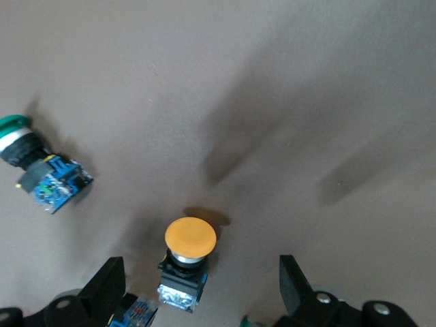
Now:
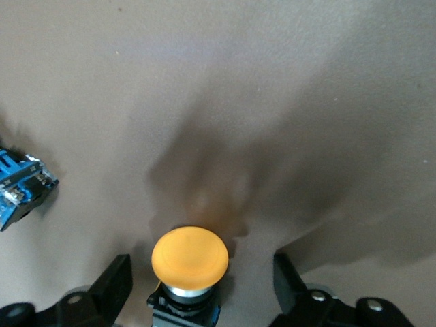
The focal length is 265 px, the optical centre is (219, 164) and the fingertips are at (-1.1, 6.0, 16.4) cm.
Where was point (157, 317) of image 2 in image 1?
[164, 277]
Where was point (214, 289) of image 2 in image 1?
[205, 259]
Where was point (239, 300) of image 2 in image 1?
[221, 270]
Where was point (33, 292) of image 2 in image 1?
[65, 265]
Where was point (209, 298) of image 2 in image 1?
[201, 265]
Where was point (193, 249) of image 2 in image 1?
[193, 232]
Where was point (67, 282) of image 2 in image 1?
[96, 255]
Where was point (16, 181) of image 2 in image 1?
[67, 179]
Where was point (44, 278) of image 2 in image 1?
[77, 253]
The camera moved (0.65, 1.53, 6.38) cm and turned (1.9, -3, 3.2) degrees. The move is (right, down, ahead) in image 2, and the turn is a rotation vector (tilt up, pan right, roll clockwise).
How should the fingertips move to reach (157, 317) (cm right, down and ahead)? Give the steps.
Match in image 1: (164, 277)
Lens distortion: small
With the camera's turn undone = (164, 277) rotated by (-1.9, 3, -3.2) degrees = (184, 289)
Disparity in y = 289 − 317 = -28 px
Pixels from centre = 289 − 164 = 125 px
Depth = (focal length × move down − pixels from centre × move ahead) ÷ disparity = (265 × 1.53 − 125 × 6.38) ÷ (-28) = (405.45 − 797.5) ÷ (-28) = -392.05 ÷ (-28) = 14.0 cm
Right of the camera ≈ -3.4 cm
Down from the camera ≈ 8.2 cm
Offset = (right, down, depth) − fingertips = (-3.4, 8.2, 14.0) − (-1.1, 6.0, 16.4) = (-2.3, 2.2, -2.4) cm
If I closed now, would that point be between the fingertips? no
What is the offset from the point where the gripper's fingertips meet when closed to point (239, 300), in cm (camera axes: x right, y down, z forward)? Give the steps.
Match in image 1: (221, 270)
Lens distortion: small
With the camera's turn undone = (221, 270) rotated by (-1.9, 3, -3.2) degrees = (241, 280)
Disparity in y = 280 − 300 = -20 px
Pixels from centre = 280 − 164 = 116 px
Depth = (focal length × move down − pixels from centre × move ahead) ÷ disparity = (265 × 1.53 − 116 × 6.38) ÷ (-20) = (405.45 − 740.08) ÷ (-20) = -334.63 ÷ (-20) = 16.7 cm
Right of the camera = (x − centre x) × depth ÷ focal length = (239 − 219) × 16.7 ÷ 265 = 1.3 cm
Down from the camera = (y − centre y) × depth ÷ focal length = (300 − 164) × 16.7 ÷ 265 = 8.6 cm
Offset = (right, down, depth) − fingertips = (1.3, 8.6, 16.7) − (-1.1, 6.0, 16.4) = (2.4, 2.6, 0.3) cm
If I closed now, would that point be between the fingertips? no
